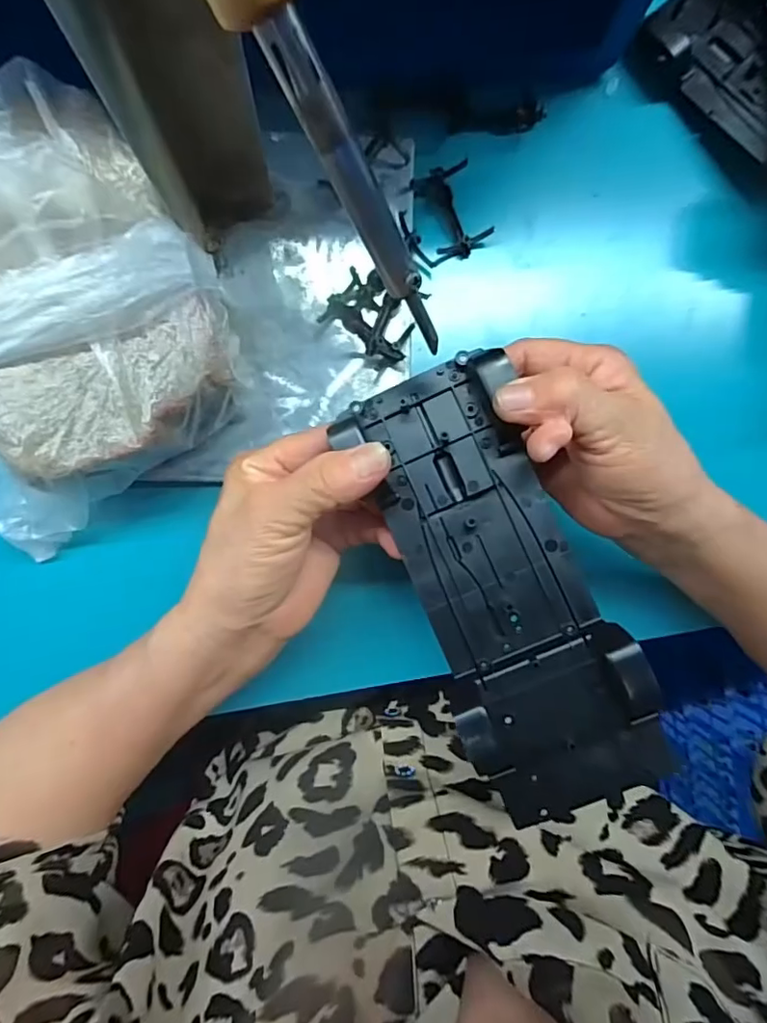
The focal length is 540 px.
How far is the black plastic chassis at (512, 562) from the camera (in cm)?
22.6
